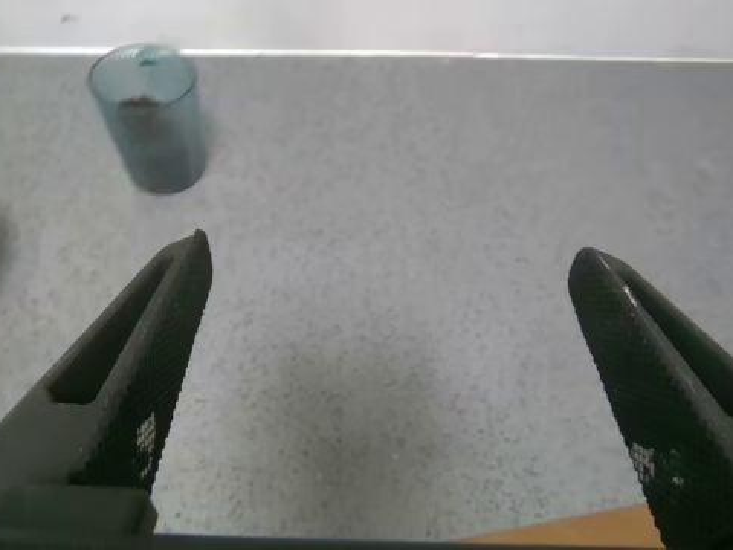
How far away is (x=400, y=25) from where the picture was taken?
615 millimetres

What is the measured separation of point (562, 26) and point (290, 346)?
0.561 metres

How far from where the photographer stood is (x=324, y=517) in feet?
1.092

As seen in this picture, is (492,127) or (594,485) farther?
(492,127)

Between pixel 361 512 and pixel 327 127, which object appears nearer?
pixel 361 512

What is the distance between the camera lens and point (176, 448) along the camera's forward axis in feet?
1.128

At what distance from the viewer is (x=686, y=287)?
1.611 ft

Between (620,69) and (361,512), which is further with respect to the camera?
(620,69)

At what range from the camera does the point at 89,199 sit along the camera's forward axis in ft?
1.482

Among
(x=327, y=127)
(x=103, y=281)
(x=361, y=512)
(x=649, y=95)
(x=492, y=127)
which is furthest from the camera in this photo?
(x=649, y=95)

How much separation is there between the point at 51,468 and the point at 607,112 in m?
0.712

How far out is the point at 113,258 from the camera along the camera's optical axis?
42.2cm

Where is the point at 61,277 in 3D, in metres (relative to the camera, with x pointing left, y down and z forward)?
(0.256, 0.002, 0.405)

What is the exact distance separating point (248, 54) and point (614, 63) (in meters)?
0.506

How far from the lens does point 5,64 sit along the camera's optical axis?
1.752ft

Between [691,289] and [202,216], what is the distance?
0.476 m

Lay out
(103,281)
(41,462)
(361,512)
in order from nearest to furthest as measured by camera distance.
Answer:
(41,462)
(361,512)
(103,281)

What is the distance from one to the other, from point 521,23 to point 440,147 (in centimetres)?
23.1

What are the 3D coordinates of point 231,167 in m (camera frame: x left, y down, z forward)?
(0.137, -0.109, 0.498)

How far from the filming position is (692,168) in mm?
599

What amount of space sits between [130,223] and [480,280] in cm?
32.6

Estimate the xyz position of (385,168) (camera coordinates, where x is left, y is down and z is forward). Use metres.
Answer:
(-0.020, -0.112, 0.527)

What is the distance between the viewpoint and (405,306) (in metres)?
0.436
